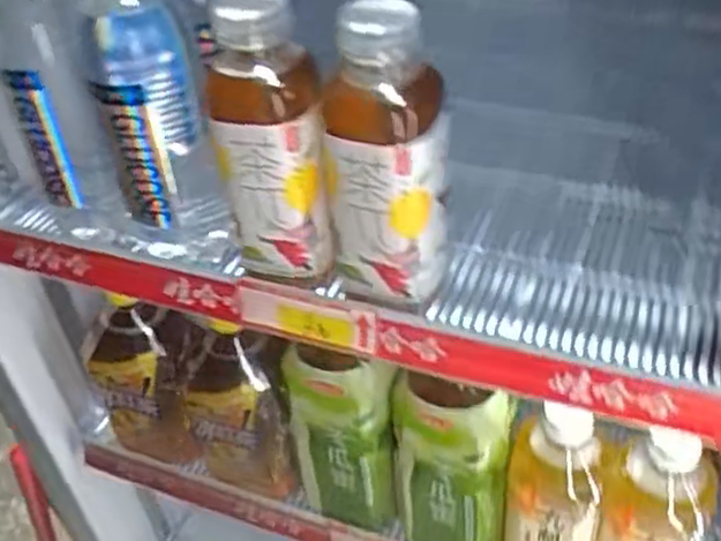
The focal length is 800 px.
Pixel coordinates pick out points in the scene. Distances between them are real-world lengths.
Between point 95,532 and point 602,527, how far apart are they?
0.548m

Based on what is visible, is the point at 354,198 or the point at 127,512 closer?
the point at 354,198

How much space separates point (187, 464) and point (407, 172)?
41.5 cm

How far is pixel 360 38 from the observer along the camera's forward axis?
0.394 m

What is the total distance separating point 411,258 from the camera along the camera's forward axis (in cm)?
45.3

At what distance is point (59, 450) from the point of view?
30.24 inches

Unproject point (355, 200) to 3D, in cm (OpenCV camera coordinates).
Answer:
(-0.3, -3.9, 44.5)

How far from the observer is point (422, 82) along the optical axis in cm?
40.8

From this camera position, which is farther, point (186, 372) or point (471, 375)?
point (186, 372)

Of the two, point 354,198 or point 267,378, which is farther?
point 267,378

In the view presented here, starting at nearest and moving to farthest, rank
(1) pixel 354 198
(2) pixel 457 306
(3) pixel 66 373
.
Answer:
(1) pixel 354 198 < (2) pixel 457 306 < (3) pixel 66 373

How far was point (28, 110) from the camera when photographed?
1.637ft

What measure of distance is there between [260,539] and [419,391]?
0.570 meters

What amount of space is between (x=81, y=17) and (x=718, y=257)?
16.77 inches

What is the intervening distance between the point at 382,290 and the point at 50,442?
17.30 inches

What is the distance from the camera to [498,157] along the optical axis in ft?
1.978

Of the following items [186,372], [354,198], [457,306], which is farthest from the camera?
[186,372]

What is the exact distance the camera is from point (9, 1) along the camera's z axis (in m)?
0.479

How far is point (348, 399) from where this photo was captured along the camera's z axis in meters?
0.561

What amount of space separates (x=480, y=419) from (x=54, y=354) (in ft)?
1.363

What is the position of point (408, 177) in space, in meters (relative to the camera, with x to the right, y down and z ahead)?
(0.026, -0.049, 0.424)

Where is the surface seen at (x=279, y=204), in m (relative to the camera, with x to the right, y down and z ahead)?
(-0.048, -0.039, 0.479)

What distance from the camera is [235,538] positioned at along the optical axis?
1.024m
